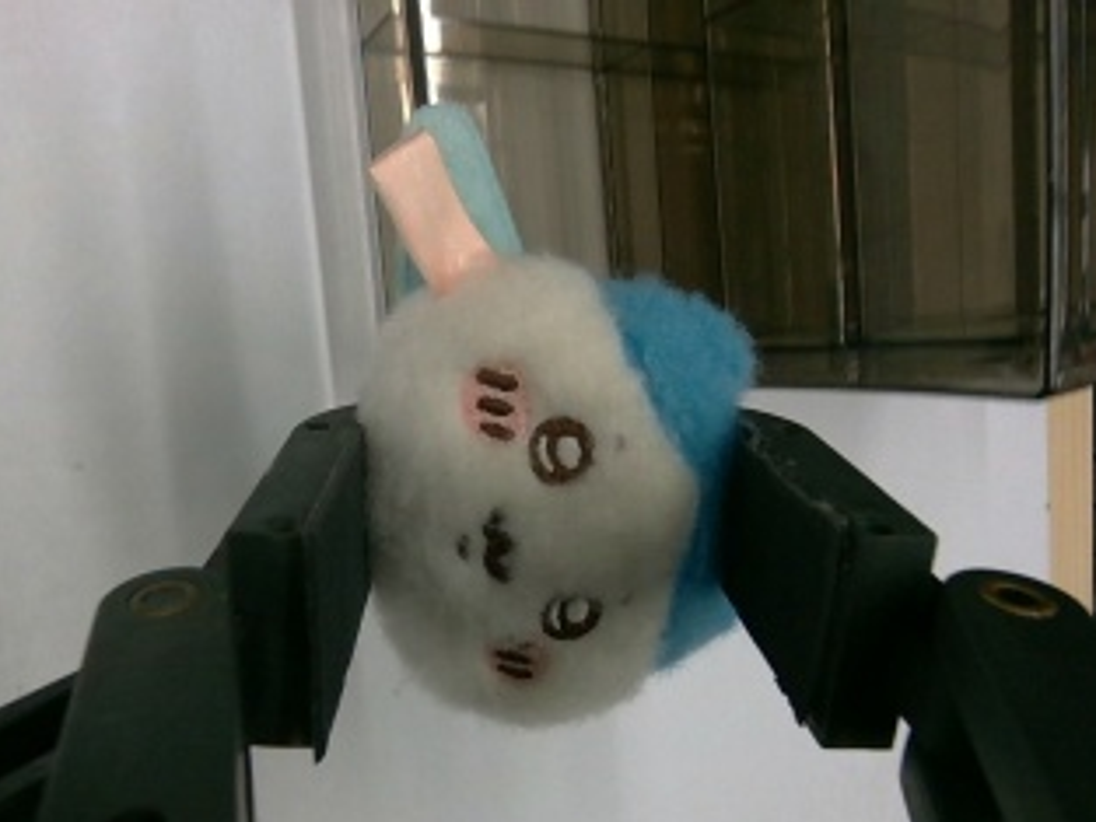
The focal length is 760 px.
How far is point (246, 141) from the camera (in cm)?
15.7
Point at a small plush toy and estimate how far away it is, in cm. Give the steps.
Position in the image: (558, 383)
Opposite edges: (358, 407), (732, 429)
Size in the image = sqrt((732 - 358)^2 + (429 - 407)^2) = 375 px
Actual size: about 4.1 cm
Distance = focal length * actual size / size in the image = 760 * 4.1 / 375 = 8.3 cm
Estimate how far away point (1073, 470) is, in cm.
37.8
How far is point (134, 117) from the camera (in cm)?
14.7
